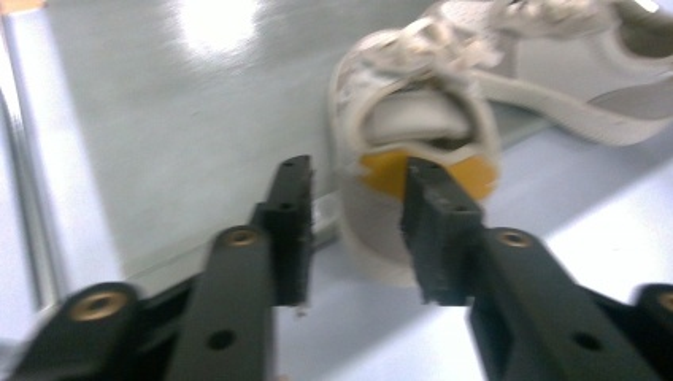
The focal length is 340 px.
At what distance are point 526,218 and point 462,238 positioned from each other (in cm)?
14.3

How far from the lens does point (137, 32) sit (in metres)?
0.232

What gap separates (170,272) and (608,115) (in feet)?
0.855

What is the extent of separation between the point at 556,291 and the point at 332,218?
0.128 m

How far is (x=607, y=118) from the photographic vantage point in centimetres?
20.7

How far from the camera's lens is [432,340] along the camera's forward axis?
16.3 centimetres

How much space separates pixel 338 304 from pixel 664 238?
0.198 meters

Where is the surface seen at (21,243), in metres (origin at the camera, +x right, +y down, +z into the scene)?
(-0.150, 0.026, 0.163)

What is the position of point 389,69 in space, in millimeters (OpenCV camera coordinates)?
(21, -47, 134)

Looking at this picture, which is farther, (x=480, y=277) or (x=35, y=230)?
(x=35, y=230)

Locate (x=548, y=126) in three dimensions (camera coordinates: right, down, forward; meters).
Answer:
(0.146, -0.043, 0.233)

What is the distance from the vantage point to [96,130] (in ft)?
0.636

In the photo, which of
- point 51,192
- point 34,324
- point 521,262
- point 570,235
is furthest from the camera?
point 570,235

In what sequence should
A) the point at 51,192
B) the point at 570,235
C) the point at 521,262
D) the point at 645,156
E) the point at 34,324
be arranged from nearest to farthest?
the point at 521,262, the point at 34,324, the point at 51,192, the point at 570,235, the point at 645,156

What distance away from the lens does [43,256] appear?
0.525ft

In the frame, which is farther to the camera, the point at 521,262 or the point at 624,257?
the point at 624,257

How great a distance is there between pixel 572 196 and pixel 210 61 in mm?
246

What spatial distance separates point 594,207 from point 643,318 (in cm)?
17.9

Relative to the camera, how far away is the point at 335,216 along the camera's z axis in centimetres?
18.3

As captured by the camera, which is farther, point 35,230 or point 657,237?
point 657,237

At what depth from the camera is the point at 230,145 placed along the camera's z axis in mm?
199

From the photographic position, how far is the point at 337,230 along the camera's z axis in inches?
7.17

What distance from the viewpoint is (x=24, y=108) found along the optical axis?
0.640 feet
